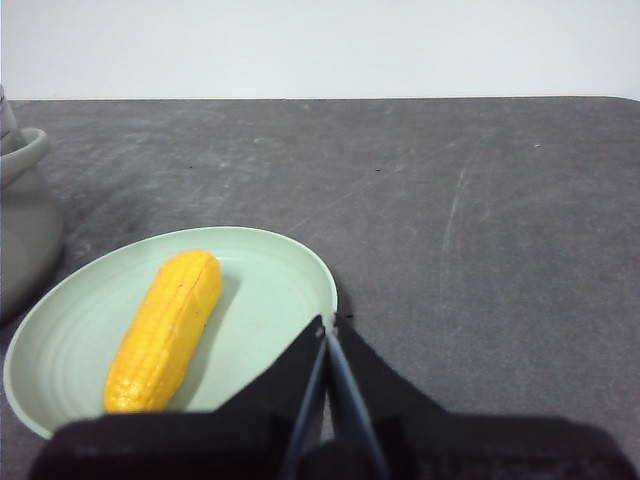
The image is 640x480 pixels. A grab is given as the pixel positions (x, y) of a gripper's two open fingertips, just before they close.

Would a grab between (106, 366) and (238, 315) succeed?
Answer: Yes

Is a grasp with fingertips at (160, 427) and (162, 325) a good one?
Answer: No

